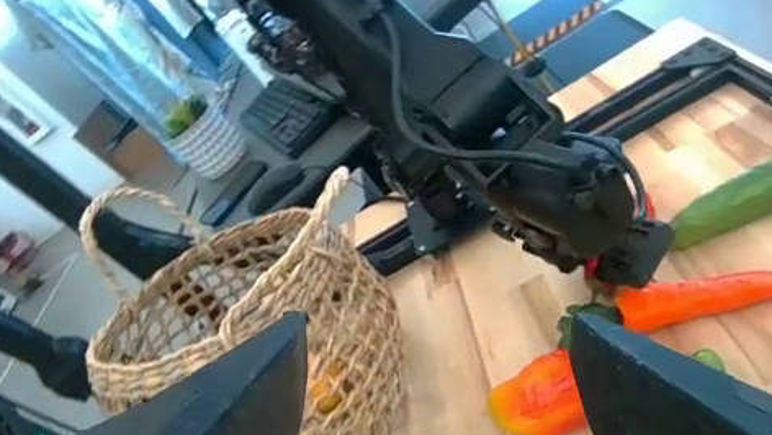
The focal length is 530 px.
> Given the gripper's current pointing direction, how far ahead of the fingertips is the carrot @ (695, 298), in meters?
0.300 meters from the fingertips.
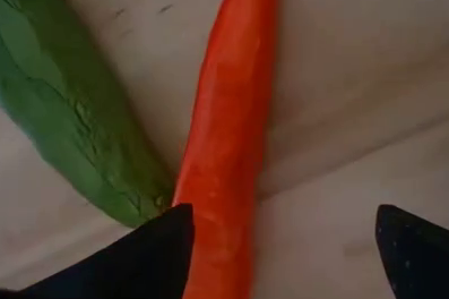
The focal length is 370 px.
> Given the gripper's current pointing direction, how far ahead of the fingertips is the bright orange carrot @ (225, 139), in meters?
0.027 meters from the fingertips.
